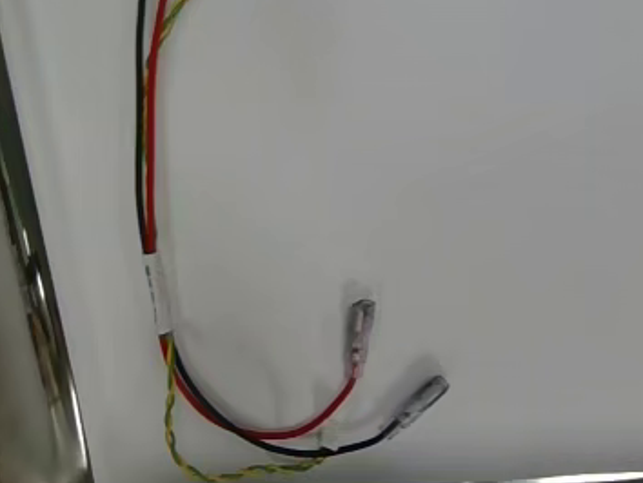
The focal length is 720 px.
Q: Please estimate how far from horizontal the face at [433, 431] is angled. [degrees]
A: 0 degrees.
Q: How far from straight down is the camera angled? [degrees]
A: 18 degrees.
